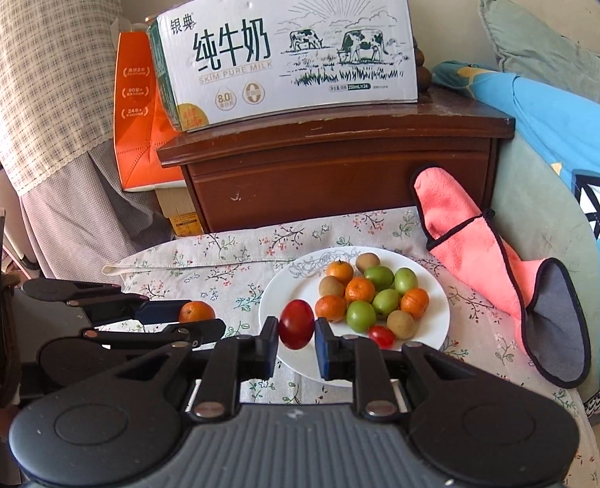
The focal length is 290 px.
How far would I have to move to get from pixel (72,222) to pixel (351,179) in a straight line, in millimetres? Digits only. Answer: 549
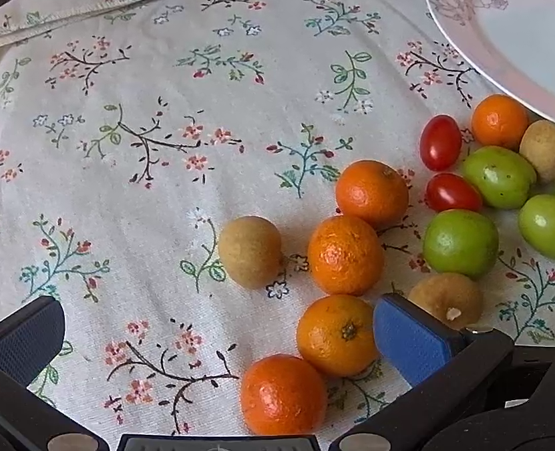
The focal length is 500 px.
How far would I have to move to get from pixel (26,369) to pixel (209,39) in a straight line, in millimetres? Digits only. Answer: 242
